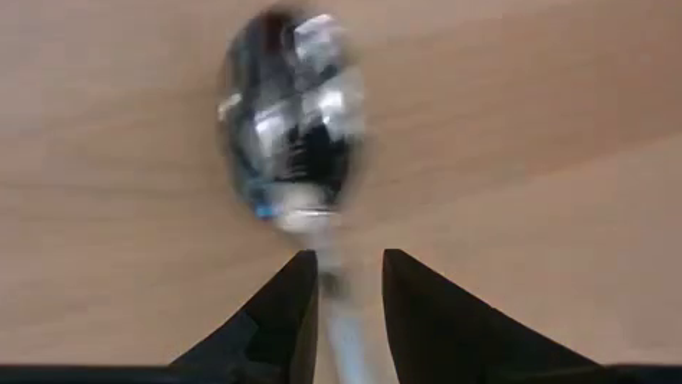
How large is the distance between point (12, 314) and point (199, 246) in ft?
0.151

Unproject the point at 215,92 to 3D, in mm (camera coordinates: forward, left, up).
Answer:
(114, 32, 25)

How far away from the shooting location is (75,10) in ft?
0.335

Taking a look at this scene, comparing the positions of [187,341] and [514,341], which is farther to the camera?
[187,341]

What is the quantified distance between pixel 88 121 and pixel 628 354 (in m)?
0.182

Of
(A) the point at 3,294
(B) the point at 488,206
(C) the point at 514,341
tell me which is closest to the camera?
(C) the point at 514,341

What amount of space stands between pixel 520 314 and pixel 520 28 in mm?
86

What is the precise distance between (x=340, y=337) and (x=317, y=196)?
1.68 inches

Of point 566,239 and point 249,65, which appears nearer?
point 249,65

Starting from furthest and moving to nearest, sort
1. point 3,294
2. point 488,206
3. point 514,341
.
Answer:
point 488,206, point 3,294, point 514,341

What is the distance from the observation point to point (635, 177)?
0.160m

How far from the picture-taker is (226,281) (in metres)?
0.119

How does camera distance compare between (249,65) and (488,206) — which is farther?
(488,206)

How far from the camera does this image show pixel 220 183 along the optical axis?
0.116 m

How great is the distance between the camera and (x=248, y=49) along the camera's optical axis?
0.108 meters

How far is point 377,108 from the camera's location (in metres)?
0.128

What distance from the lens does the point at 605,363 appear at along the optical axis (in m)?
0.162

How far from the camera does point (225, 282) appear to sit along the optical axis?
119 millimetres

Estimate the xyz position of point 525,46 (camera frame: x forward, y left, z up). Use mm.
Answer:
(142, -54, 43)

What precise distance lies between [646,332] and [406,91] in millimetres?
121

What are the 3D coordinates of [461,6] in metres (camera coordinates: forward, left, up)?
(0.134, -0.033, 0.052)

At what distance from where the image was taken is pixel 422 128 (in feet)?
0.436
